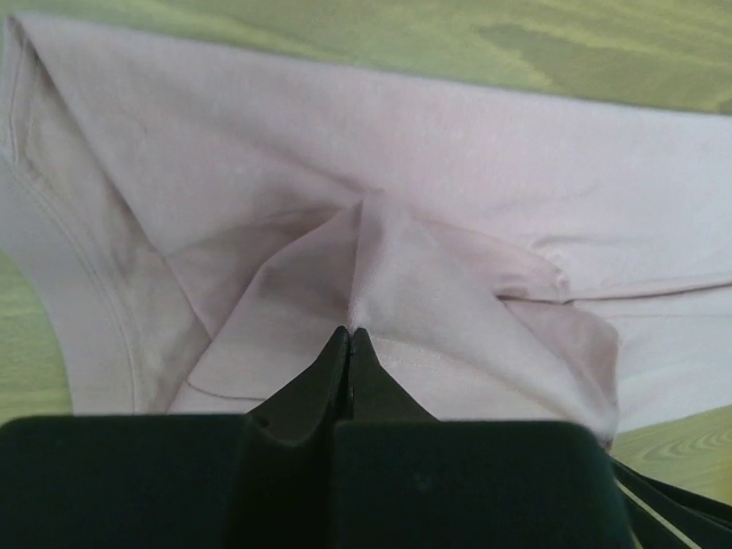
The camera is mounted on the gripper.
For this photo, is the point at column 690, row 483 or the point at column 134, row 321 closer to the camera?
point at column 134, row 321
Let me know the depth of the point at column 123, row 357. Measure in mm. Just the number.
188
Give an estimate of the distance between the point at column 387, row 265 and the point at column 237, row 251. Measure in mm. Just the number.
67
